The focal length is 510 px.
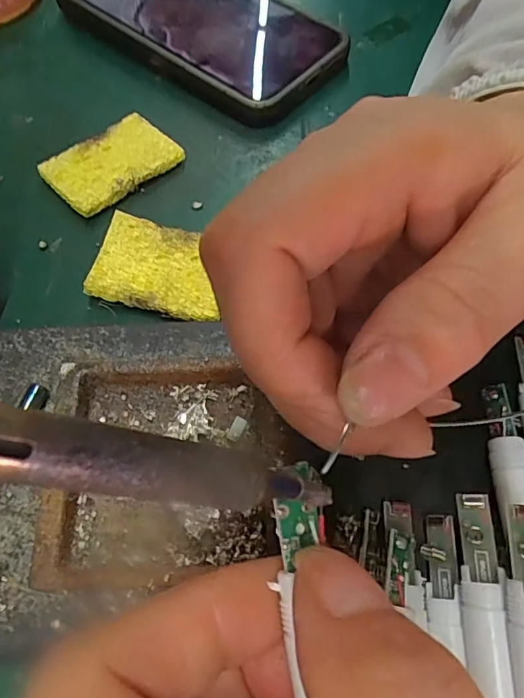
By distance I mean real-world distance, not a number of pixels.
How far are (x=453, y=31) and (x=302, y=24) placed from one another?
7.7 centimetres

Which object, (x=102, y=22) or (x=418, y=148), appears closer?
(x=418, y=148)

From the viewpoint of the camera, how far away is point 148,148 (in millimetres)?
226

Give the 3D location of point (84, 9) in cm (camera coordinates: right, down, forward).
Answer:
(-9.5, -18.2, 26.2)

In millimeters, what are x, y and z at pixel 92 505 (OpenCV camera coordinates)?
(-53, 49, 158)

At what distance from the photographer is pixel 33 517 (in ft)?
0.485

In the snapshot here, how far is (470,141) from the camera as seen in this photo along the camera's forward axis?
9.9 centimetres

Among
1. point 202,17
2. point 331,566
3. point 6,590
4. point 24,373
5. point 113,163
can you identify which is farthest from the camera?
point 202,17

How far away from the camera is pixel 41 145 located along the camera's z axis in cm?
23.6

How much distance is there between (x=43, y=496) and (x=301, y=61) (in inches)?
8.95

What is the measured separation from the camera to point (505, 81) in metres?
0.143

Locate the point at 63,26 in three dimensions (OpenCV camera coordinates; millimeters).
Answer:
(-112, -182, 276)

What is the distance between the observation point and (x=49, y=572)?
140 mm

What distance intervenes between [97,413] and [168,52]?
186 mm

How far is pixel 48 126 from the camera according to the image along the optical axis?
0.243 m

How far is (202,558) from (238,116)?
0.643ft

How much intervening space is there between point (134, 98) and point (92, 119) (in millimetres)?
25

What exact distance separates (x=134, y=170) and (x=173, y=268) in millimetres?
56

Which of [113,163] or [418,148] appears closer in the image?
[418,148]

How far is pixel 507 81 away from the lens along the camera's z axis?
14.3cm

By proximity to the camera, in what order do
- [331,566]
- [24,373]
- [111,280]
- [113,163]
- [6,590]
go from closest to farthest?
[331,566], [6,590], [24,373], [111,280], [113,163]

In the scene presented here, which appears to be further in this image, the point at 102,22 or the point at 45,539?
the point at 102,22

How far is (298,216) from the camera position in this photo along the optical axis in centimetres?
9.0
